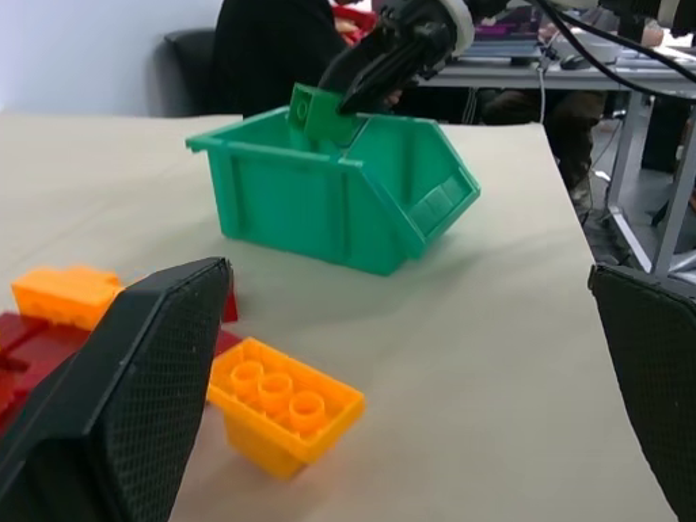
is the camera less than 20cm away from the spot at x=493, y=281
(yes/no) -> no
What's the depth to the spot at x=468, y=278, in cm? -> The spot at x=468, y=278 sits about 37.9cm away.
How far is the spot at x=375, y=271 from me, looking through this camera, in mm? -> 376mm or so.
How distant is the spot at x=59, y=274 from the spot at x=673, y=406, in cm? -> I'd say 30.2cm.
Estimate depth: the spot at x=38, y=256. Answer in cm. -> It's 41.5cm away.
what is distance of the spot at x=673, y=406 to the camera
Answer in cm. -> It's 7.4cm away.
